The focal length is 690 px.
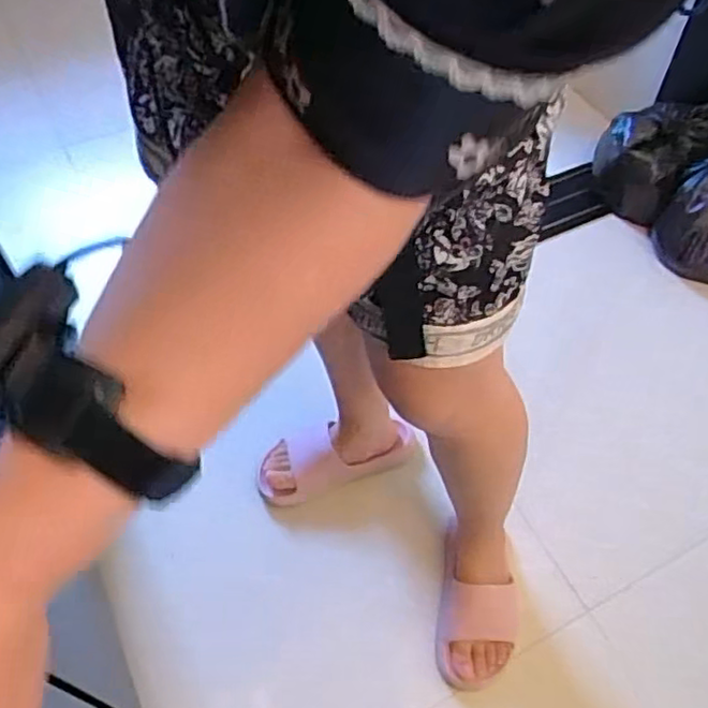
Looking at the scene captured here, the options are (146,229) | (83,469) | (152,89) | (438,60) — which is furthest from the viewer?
(152,89)

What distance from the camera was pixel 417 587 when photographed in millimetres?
1002

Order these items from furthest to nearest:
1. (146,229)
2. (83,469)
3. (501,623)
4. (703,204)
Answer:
(703,204) → (501,623) → (146,229) → (83,469)

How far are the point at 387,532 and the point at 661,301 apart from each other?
795 millimetres

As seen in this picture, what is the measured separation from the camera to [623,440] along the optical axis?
139.3cm

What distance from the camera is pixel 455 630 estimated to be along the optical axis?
0.918m

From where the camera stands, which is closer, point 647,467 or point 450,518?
point 450,518

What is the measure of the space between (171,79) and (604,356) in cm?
115.6

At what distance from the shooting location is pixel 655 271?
142.4 cm

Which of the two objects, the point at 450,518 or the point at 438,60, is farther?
the point at 450,518

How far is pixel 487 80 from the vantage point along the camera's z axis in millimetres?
208

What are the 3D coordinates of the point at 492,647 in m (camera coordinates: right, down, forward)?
(0.181, 0.383, 0.880)

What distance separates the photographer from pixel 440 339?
568 millimetres

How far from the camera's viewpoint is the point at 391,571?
1.014m

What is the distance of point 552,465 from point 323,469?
67.0cm

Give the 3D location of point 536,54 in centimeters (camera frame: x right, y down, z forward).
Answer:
(5.6, -9.2, 21.4)

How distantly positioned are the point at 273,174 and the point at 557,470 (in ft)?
4.508

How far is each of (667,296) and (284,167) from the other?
134.4 centimetres

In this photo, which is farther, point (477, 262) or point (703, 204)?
point (703, 204)

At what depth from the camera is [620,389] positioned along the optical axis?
1.430 meters

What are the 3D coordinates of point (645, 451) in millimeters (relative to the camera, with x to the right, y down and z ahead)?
(586, 196, 1354)

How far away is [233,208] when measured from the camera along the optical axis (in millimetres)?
251

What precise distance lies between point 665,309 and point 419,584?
2.636ft
